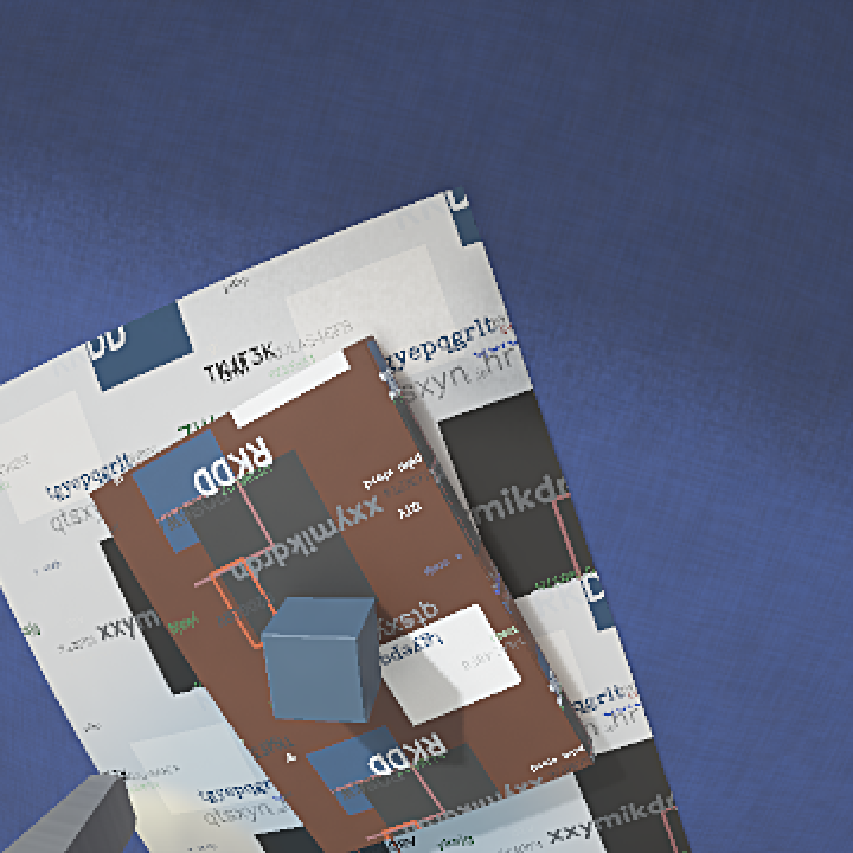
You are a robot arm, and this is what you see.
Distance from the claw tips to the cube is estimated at 0.17 meters.
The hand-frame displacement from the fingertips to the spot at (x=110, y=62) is 0.16 meters to the left, 0.16 meters up and 0.21 meters forward.
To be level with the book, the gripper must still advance 0.18 meters.
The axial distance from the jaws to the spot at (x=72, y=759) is 0.19 meters.
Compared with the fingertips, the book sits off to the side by 0.06 meters to the left.
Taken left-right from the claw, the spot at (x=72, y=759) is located 0.22 meters to the left.
